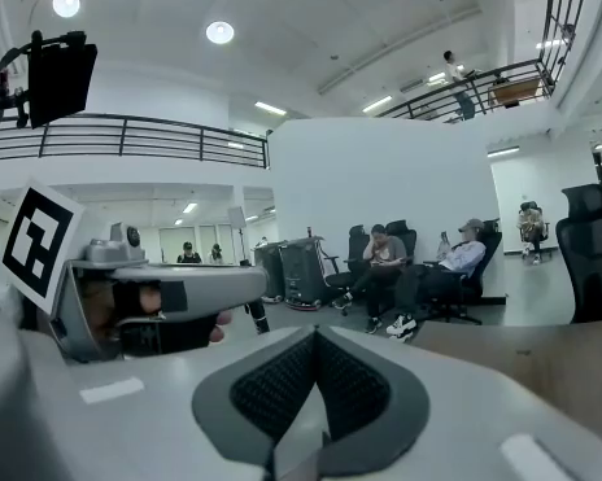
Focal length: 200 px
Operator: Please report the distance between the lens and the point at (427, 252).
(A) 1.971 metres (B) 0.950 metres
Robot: A
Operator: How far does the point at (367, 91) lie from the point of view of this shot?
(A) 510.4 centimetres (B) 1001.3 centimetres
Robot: A
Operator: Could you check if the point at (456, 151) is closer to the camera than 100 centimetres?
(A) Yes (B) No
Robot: B
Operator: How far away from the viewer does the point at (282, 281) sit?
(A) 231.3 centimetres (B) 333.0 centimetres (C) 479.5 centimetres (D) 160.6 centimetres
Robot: B
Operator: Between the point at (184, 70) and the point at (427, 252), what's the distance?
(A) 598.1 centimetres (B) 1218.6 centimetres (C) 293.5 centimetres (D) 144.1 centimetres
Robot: A
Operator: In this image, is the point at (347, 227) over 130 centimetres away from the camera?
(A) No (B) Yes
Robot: B
